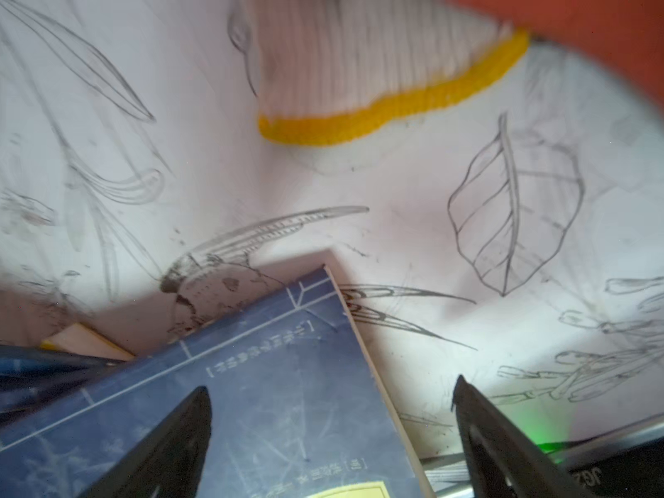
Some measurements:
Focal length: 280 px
If someone wrongly assumed the dark book at 310,434 and the orange glove at 650,44 were equally far from the camera, would they overestimate or underestimate how big the orange glove at 650,44 is compared with the dark book at 310,434?
Options: overestimate | underestimate

overestimate

Suppose the robot is aiming for the dark book at 310,434 but is positioned above the orange glove at 650,44 by mistake. To fix this, should it move left or right?
Options: left | right

left

Nudge the dark book at 310,434 a little rightward in the picture: are the orange glove at 650,44 and the dark book at 310,434 then further apart or closer together?
Options: closer together | further apart

closer together

Would a stick that only spans the distance from the camera to the dark book at 310,434 be long enough to touch the orange glove at 650,44 from the camera?
Options: no | yes

yes

